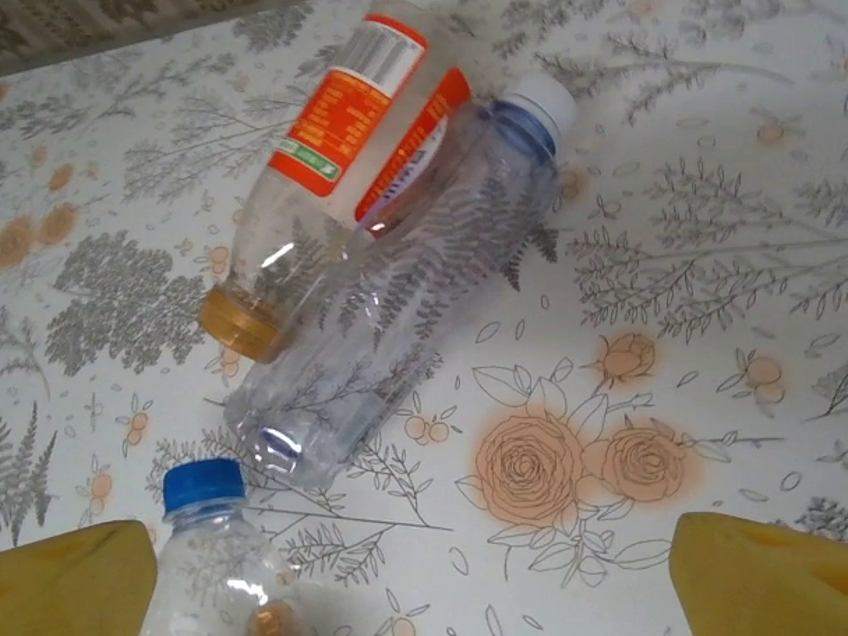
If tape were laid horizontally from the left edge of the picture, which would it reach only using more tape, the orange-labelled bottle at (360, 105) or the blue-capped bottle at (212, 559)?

the orange-labelled bottle

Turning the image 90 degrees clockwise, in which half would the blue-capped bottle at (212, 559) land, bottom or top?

top

